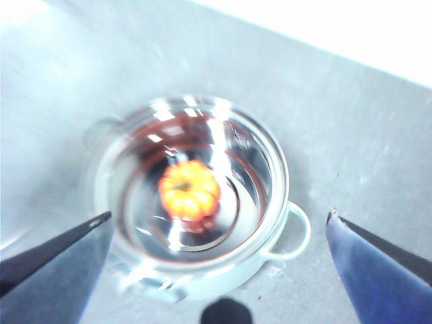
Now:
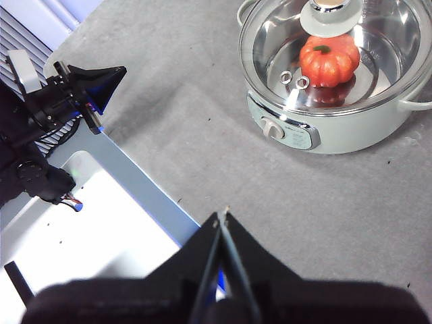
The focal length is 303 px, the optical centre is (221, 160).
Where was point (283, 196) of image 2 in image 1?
out of view
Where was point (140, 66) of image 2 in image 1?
out of view
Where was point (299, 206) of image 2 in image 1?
out of view
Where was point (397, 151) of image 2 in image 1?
[266, 283]
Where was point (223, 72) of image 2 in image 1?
[76, 190]
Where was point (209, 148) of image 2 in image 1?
hidden
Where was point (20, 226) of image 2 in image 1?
out of view
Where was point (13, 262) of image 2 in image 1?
out of view
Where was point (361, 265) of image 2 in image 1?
out of view
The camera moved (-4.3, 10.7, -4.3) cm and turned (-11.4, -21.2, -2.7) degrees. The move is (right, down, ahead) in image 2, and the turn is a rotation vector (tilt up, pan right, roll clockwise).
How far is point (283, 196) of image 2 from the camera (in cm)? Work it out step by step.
Same point in image 1: out of view, so can't triangulate
Depth by eye ≈ 46.6 cm
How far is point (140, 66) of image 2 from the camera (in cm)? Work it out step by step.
Same point in image 1: out of view, so can't triangulate
Depth by eye ≈ 65.2 cm
